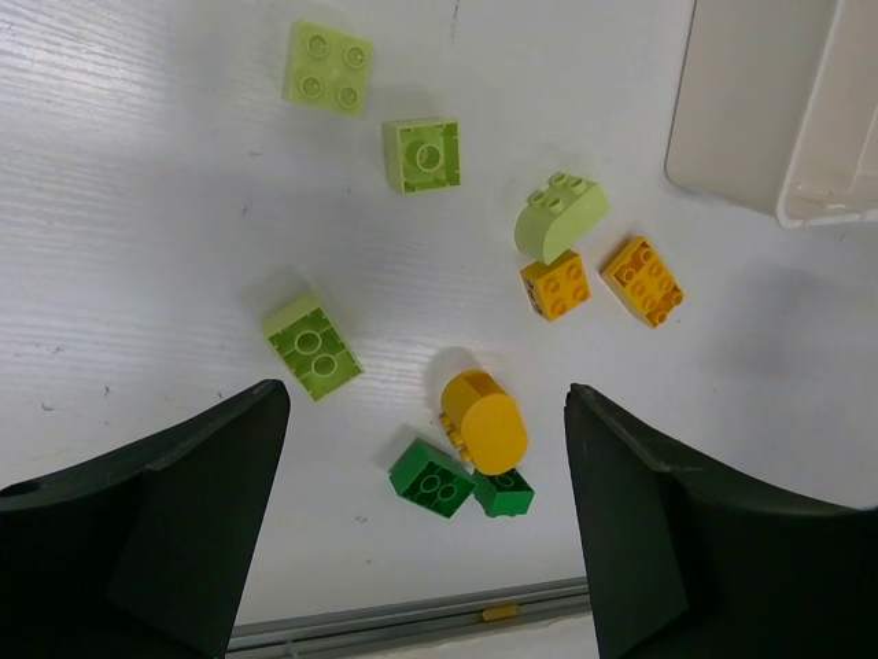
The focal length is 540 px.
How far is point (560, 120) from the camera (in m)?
0.295
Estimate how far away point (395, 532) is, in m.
0.372
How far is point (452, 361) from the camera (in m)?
0.333
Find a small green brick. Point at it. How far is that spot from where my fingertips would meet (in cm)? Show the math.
Where the fingertips would meet: at (417, 395), depth: about 14.9 cm
Small green brick: at (428, 479), depth: about 33.9 cm
Ahead = object depth - fingertip depth = 33.9 - 14.9 = 19.0 cm
Right of the fingertips: about 0.0 cm
Down from the fingertips: about 7.4 cm
Straight-line distance = sqrt(ahead^2 + right^2 + down^2) = sqrt(19.0^2 + 0.0^2 + 7.4^2) = 20.4 cm
